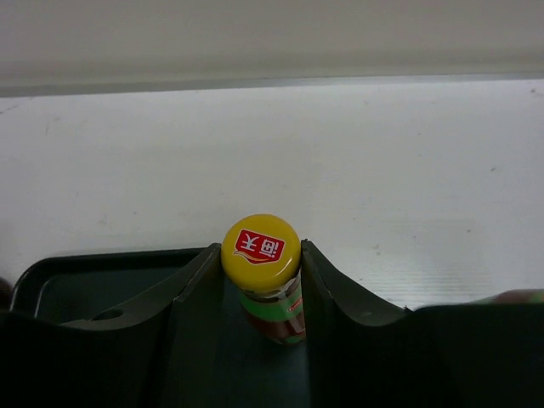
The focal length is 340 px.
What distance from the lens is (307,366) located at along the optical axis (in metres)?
0.336

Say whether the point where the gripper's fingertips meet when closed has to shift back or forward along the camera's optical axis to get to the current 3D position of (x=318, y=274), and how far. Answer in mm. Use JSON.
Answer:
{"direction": "back", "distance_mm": 47}

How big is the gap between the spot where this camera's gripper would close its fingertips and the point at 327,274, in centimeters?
5.1

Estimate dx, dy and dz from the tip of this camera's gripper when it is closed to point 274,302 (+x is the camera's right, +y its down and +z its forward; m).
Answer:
(0.005, 0.025, 0.005)

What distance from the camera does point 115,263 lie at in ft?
1.267

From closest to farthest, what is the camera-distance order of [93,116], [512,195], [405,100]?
[512,195], [405,100], [93,116]

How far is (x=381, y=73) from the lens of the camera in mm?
484

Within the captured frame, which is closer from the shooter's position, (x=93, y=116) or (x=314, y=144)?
(x=314, y=144)

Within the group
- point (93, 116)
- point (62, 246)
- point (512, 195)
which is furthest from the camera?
point (93, 116)

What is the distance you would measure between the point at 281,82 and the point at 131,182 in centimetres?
25.7

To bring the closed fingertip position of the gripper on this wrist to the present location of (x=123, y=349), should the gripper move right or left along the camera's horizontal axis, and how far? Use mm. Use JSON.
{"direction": "left", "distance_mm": 18}

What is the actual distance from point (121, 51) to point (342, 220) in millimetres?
408

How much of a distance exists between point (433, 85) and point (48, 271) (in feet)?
1.823

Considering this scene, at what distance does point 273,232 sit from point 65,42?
20.79 inches

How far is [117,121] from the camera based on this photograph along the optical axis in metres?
0.490

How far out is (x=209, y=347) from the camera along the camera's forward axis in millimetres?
110

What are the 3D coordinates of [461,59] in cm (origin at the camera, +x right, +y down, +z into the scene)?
(26.3, -20.8, 46.4)

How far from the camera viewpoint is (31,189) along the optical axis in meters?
0.456

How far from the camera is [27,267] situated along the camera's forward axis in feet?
1.347

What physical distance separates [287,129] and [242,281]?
1.163 feet

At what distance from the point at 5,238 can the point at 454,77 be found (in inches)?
25.37

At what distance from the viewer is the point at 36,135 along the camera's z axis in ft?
1.626

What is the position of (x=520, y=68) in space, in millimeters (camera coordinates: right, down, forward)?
(346, -194, 463)

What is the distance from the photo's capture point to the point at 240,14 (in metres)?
0.425

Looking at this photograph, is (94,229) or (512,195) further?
(94,229)

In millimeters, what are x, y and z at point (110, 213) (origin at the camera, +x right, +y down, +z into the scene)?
(-211, 9, 430)

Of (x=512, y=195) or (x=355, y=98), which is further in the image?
(x=355, y=98)
